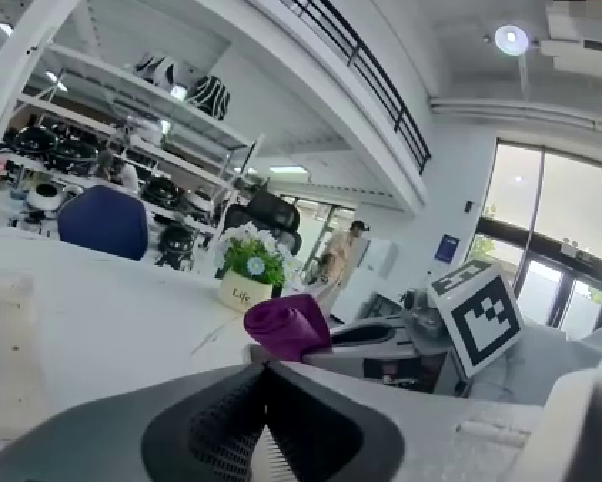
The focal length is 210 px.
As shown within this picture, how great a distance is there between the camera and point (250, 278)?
448 millimetres

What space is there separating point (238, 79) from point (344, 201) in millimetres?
3375

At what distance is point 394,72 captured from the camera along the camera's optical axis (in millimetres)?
2984

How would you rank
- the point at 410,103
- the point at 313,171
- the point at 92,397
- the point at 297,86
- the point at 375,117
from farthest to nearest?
1. the point at 313,171
2. the point at 410,103
3. the point at 375,117
4. the point at 297,86
5. the point at 92,397

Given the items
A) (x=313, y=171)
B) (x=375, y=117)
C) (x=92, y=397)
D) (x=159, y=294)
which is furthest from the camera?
(x=313, y=171)

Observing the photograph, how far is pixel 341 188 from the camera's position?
5106mm

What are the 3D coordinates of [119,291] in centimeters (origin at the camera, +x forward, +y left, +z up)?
(28.0, 30.3, -8.4)

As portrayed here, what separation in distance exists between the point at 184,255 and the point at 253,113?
2628mm

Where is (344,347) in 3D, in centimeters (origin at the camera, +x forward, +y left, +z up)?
(18.9, -4.3, -9.8)

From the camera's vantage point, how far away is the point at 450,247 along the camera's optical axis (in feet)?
10.88

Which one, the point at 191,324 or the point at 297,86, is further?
the point at 297,86

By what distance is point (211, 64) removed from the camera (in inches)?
85.40

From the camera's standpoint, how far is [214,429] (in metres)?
0.06

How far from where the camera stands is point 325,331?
203 millimetres

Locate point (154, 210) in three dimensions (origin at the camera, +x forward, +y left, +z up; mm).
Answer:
(1448, 1131, 257)

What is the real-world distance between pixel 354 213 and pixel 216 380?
4.85m

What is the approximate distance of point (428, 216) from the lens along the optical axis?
145.44 inches

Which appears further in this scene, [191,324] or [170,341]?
[191,324]

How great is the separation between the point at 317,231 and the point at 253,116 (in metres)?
3.00

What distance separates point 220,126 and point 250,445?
6.358 feet

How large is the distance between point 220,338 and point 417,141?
4434 mm

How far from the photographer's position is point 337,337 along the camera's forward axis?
228mm
